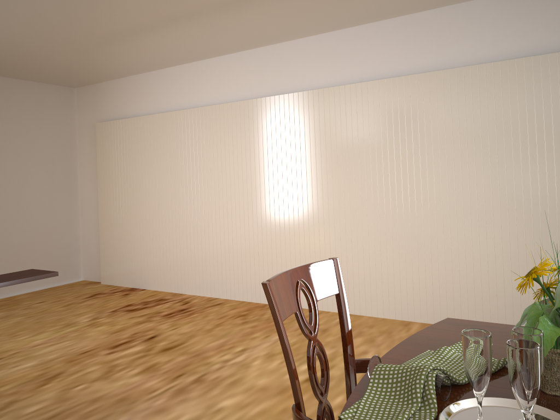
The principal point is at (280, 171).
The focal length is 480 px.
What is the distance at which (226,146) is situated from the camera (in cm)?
480

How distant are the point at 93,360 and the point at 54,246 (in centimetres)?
301

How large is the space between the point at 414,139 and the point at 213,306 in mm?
2394

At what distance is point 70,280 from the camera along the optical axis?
601cm

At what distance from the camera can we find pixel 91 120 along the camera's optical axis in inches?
238

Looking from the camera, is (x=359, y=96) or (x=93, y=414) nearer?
(x=93, y=414)

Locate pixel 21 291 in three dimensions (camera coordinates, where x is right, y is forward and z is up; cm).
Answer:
(-294, 550, -136)

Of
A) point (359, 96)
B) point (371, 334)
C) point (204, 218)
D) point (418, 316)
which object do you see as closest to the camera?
point (371, 334)

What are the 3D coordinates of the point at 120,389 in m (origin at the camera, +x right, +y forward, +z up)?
(-0.91, 2.77, -1.25)

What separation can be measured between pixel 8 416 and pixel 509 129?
354 centimetres

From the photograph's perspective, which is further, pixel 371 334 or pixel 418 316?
pixel 418 316

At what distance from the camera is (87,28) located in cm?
390

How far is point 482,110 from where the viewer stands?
354 cm

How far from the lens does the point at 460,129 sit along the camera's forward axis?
3.62m

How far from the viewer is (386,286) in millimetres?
3935

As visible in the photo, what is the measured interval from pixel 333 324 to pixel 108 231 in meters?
3.18

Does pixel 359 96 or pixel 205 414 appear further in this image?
pixel 359 96

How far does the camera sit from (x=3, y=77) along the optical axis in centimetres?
543

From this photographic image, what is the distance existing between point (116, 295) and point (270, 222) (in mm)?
1982

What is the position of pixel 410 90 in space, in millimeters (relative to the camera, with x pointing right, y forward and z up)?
(1031, 3820, 639)

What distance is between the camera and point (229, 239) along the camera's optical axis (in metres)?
4.79

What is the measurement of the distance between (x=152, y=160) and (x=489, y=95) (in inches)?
138

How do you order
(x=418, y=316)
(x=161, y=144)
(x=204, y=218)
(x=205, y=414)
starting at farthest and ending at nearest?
(x=161, y=144) → (x=204, y=218) → (x=418, y=316) → (x=205, y=414)
